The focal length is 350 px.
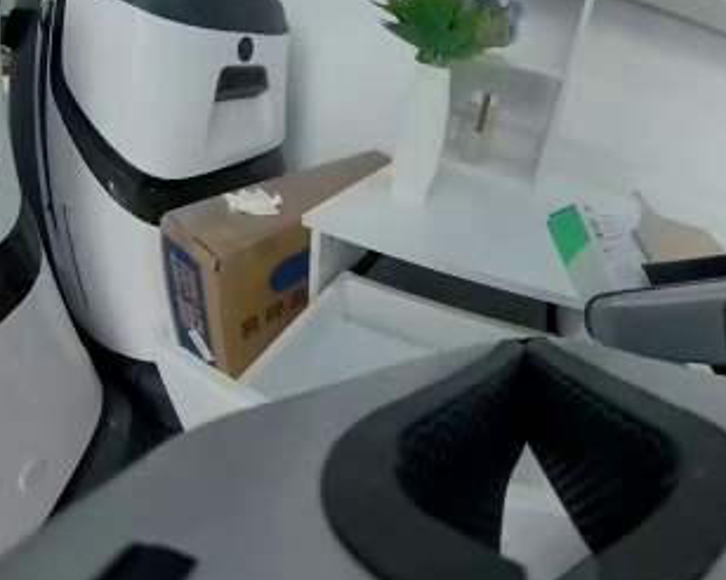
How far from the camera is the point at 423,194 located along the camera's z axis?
0.530m

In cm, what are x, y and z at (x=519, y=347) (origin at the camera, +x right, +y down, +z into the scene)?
(4.4, 1.9, 10.2)

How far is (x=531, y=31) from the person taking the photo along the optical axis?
2.134 feet

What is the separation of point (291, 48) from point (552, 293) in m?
1.020

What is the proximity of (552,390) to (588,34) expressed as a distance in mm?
941

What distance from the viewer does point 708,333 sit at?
0.327 feet

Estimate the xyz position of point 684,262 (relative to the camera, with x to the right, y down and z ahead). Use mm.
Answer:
(194, -3, 164)

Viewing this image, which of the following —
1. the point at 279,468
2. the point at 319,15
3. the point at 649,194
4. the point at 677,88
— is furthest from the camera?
the point at 319,15

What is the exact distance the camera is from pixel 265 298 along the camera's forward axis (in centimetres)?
65.7

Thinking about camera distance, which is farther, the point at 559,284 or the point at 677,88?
the point at 677,88

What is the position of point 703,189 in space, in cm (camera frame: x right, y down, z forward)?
(90.8, -21.9, 64.7)

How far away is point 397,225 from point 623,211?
532 mm

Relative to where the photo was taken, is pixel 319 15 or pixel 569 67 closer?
pixel 569 67

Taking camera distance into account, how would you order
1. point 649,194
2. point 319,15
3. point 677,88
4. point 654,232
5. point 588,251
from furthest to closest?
1. point 319,15
2. point 649,194
3. point 677,88
4. point 654,232
5. point 588,251

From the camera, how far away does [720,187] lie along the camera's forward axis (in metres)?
0.619

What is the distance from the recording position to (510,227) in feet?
1.671

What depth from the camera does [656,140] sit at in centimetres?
64.6

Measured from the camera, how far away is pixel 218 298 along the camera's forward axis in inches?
22.54

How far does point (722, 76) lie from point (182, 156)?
127.9 centimetres

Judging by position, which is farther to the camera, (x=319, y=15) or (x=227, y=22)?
(x=319, y=15)

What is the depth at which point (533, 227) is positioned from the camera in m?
0.516

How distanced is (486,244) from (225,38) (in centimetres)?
64.0

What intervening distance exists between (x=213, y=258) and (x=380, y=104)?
2.102 ft
